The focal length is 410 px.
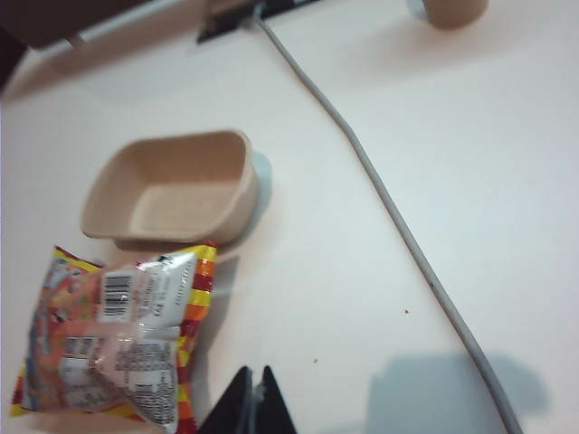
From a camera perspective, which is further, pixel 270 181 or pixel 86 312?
pixel 270 181

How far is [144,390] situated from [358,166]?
228 mm

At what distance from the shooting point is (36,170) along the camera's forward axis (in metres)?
0.599

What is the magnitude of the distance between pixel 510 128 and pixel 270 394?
0.936ft

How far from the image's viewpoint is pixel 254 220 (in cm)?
36.5

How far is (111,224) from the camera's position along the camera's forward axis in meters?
0.415

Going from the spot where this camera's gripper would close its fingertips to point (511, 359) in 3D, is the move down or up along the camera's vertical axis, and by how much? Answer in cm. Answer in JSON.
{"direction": "down", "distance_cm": 4.2}

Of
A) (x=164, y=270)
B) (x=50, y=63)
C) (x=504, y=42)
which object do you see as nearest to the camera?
(x=164, y=270)

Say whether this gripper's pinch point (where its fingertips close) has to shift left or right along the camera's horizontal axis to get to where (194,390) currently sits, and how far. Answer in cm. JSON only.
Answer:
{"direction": "left", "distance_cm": 6.6}

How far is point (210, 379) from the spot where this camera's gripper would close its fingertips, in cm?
23.2

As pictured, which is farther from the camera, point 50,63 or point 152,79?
point 50,63

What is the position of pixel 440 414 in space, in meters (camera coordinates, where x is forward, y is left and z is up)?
(0.229, -0.080, -0.110)

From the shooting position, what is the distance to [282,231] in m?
0.345

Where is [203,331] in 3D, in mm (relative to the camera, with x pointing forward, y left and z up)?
(329, 73, -92)

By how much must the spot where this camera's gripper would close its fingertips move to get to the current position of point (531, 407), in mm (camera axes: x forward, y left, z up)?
(116, -130, -61)

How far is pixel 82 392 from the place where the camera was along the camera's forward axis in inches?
11.26

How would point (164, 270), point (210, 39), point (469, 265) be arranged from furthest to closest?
1. point (210, 39)
2. point (164, 270)
3. point (469, 265)

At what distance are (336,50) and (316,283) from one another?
0.260 metres

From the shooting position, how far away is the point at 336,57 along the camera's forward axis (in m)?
0.428

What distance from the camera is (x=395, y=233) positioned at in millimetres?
298

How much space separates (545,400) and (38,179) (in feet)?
2.071

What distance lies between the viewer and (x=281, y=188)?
370 millimetres

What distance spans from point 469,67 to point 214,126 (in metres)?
0.264

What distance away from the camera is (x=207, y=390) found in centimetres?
30.2

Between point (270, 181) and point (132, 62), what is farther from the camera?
point (132, 62)

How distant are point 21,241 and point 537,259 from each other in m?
0.558

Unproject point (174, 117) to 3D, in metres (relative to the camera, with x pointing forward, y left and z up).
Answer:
(0.508, 0.149, 0.120)
